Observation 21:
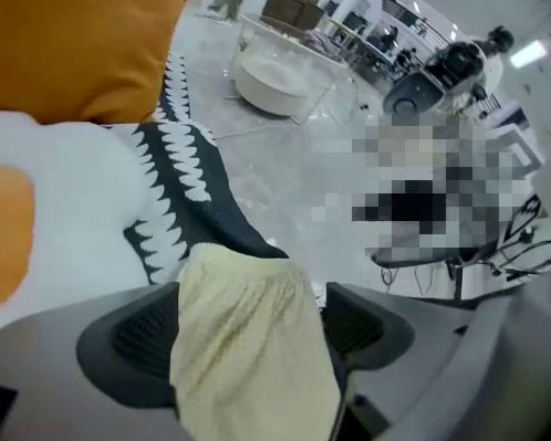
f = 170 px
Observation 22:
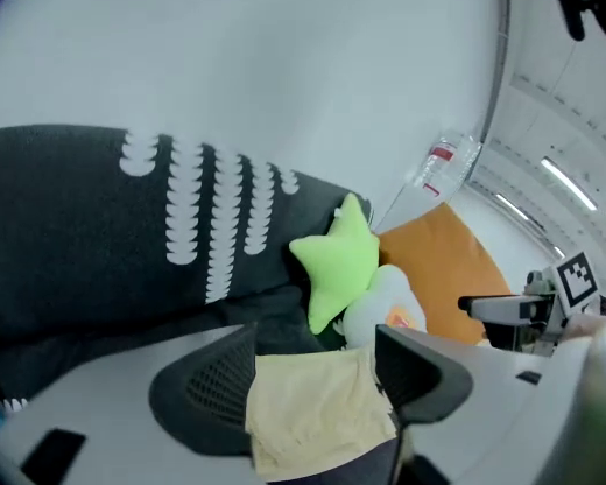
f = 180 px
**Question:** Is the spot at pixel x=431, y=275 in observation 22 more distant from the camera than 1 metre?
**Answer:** No.

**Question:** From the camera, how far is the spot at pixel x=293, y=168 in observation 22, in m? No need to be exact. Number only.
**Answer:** 0.41

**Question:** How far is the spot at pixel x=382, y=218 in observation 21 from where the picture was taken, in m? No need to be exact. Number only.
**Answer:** 0.17

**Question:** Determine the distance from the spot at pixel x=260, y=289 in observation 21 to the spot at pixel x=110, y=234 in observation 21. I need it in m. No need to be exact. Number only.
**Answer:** 0.13

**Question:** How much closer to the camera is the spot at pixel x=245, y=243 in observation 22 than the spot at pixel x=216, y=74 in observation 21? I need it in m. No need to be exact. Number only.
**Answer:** 0.52

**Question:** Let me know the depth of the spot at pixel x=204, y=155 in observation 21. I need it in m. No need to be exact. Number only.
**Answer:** 0.20

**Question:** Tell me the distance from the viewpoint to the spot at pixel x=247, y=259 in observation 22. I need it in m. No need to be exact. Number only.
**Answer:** 0.35

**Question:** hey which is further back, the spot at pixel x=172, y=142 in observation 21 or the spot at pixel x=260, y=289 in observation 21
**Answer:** spot at pixel x=172, y=142 in observation 21

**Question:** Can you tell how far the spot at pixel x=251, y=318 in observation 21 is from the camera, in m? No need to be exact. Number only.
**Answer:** 0.13

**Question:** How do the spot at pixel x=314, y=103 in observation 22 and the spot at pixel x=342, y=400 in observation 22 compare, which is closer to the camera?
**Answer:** spot at pixel x=342, y=400 in observation 22

